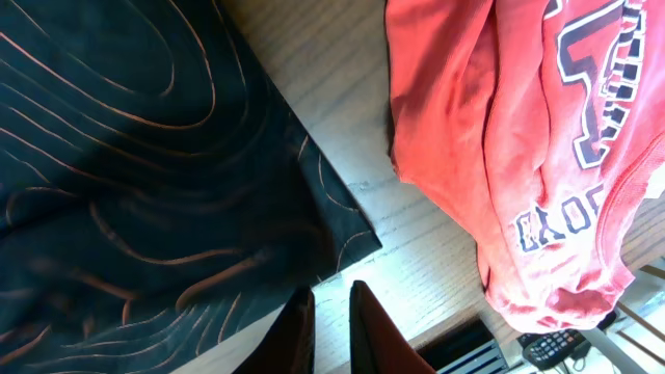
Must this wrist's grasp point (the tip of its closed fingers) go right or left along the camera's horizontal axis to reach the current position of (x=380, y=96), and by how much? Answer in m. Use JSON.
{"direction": "right", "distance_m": 0.027}

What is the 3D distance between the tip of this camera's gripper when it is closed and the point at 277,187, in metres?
0.10

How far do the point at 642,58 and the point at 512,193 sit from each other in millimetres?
100

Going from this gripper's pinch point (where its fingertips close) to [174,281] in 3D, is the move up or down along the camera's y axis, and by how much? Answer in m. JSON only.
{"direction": "down", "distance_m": 0.021}

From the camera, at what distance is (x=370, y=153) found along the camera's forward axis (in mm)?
188

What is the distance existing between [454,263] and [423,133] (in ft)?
0.39

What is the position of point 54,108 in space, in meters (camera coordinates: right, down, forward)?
(-0.117, -0.033, 0.142)

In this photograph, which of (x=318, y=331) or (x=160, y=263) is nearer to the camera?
(x=160, y=263)

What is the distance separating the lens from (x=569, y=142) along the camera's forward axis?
0.639 feet

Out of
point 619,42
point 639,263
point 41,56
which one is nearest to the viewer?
point 41,56

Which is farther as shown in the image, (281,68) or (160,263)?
(160,263)

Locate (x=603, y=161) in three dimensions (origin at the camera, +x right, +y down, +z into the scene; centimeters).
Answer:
(17.9, -1.5, 21.8)

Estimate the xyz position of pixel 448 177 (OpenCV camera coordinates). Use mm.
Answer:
(66, -5, 188)

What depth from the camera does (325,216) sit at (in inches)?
7.79

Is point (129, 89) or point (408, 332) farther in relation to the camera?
point (408, 332)

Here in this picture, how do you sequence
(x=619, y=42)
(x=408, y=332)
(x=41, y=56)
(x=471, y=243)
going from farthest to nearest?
(x=408, y=332) > (x=471, y=243) > (x=619, y=42) > (x=41, y=56)

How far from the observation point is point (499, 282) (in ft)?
0.82

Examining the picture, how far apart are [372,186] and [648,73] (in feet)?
0.56

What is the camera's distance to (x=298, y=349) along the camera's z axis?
0.199 ft

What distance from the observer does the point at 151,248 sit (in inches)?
7.20

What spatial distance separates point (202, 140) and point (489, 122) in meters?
0.14

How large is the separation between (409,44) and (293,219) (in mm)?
111

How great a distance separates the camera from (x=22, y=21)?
0.417 ft

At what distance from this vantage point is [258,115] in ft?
0.54

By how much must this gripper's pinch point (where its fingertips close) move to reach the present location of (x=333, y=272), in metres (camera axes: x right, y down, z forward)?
(0.003, 0.021, 0.122)

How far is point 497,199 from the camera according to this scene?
0.666ft

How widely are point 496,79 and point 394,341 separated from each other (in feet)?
0.47
